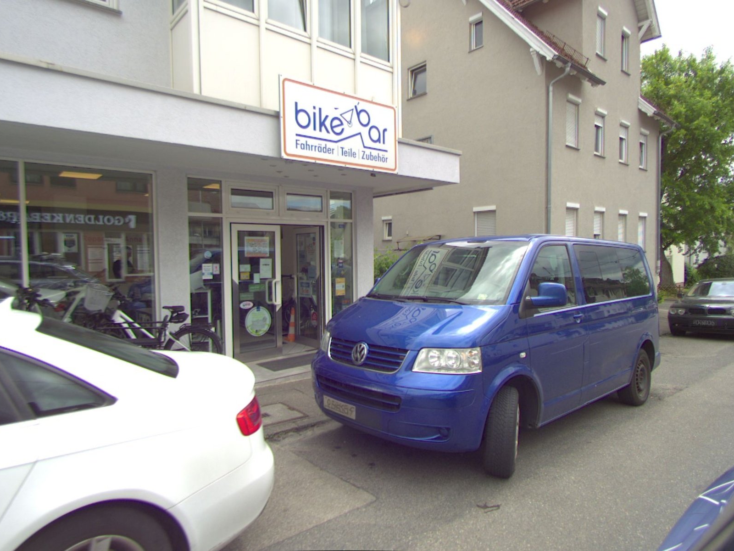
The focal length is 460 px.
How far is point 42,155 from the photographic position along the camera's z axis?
16.6ft

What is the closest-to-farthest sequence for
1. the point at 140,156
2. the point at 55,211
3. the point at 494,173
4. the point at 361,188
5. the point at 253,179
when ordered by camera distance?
the point at 140,156, the point at 253,179, the point at 361,188, the point at 55,211, the point at 494,173

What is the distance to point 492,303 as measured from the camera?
3616 millimetres

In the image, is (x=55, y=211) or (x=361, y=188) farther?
(x=55, y=211)

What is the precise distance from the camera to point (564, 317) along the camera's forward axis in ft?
13.5

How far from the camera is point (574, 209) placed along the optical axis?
13.3m

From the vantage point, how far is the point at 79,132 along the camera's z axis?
4.11m

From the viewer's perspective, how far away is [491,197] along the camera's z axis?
1352 centimetres

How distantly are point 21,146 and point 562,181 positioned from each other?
12.2 metres

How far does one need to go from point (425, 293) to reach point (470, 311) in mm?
579

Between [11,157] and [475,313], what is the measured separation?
5.24 metres

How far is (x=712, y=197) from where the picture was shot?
26.3 meters

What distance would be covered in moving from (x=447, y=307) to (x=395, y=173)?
3.67m

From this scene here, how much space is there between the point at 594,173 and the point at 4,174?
48.7 feet

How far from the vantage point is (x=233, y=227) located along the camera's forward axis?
6641 millimetres

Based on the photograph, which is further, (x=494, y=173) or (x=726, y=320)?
(x=494, y=173)

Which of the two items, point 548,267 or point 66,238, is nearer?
point 548,267

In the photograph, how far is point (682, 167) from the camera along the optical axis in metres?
27.3

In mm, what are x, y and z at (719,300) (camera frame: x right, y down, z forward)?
(8401, 565, 11256)

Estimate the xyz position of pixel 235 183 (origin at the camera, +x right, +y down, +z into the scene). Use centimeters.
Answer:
(-199, -132, 675)

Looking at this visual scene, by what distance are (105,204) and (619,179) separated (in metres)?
15.6

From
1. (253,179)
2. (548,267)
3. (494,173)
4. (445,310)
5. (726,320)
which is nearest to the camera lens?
(445,310)

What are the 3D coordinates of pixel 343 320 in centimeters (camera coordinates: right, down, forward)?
(-22, 39, 408)
